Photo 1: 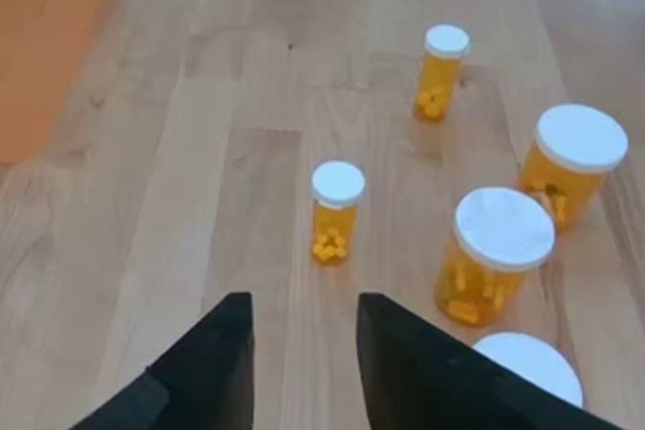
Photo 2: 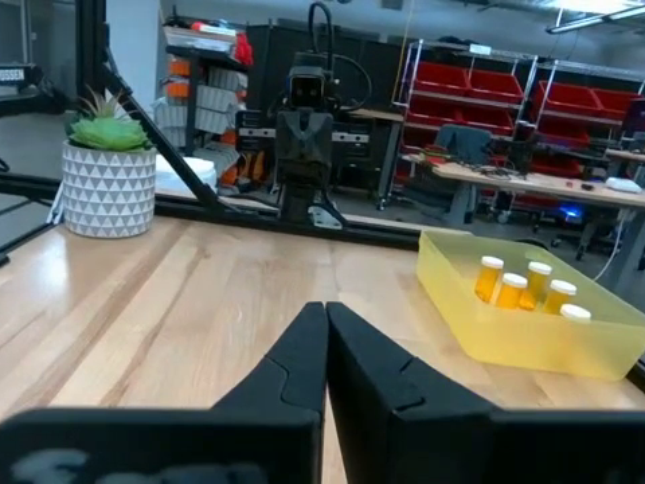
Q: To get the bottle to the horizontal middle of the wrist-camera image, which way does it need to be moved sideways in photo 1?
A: Left.
